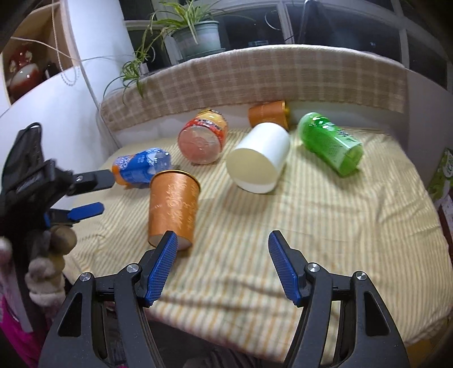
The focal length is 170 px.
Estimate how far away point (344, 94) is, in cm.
28.0
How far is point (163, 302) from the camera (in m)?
0.156
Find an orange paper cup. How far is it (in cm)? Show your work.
Location: (175, 190)
Opposite edges: (149, 205), (196, 212)
Size in pixels = sqrt((196 - 149)**2 + (212 - 205)**2) = 48 px
True size ~ 5.7 cm
Distance = focal length * true size / size in pixels = 170 * 5.7 / 48 = 20.2 cm
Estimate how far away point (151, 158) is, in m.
0.284
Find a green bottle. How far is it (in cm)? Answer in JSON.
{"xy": [339, 148], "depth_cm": 20.9}
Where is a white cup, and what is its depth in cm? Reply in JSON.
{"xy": [255, 164], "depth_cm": 21.5}
